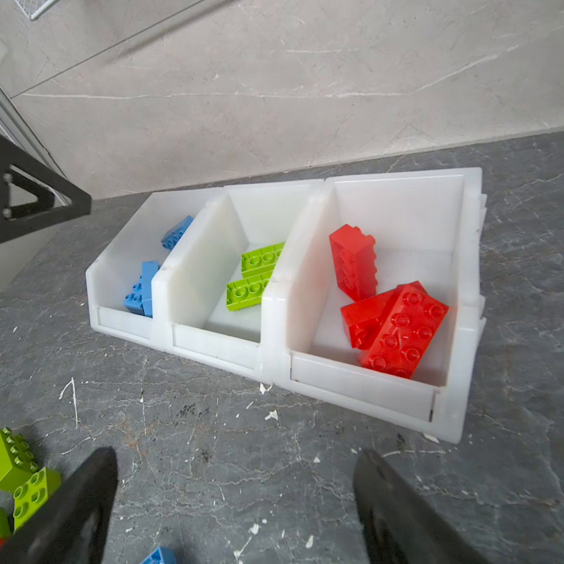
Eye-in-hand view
Would you say the lime green brick seen at column 44, row 482 is less than 0.2 meters from the gripper's fingertips?
(a) Yes
(b) No
Answer:
b
